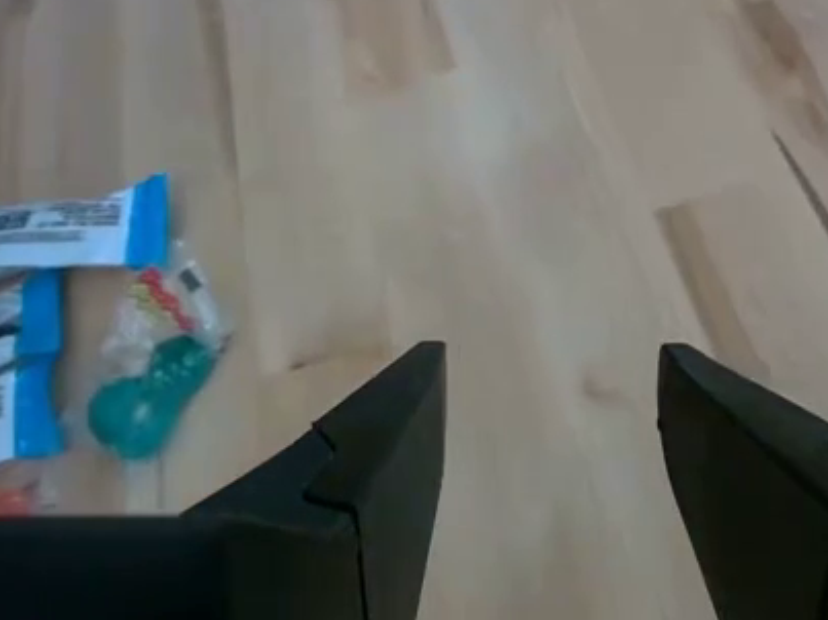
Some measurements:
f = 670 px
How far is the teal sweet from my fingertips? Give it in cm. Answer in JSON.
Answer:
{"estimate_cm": 15.3}
